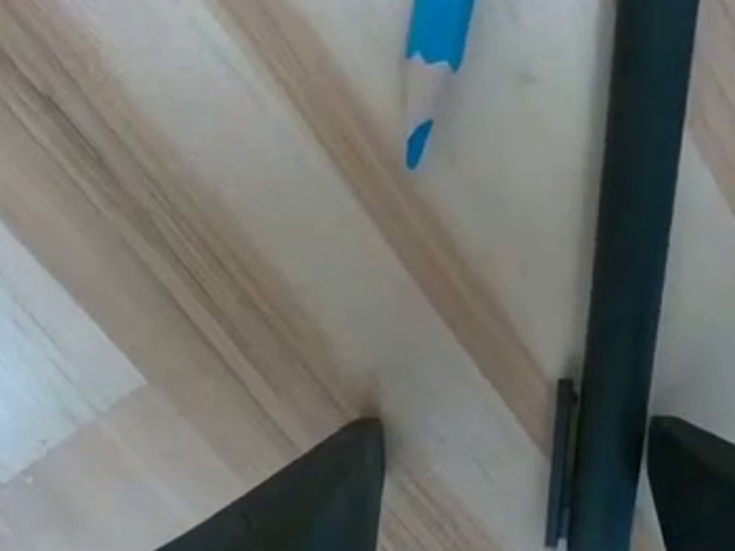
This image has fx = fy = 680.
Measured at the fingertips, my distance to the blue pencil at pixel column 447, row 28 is 0.062 m.
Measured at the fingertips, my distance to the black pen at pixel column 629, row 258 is 0.036 m.
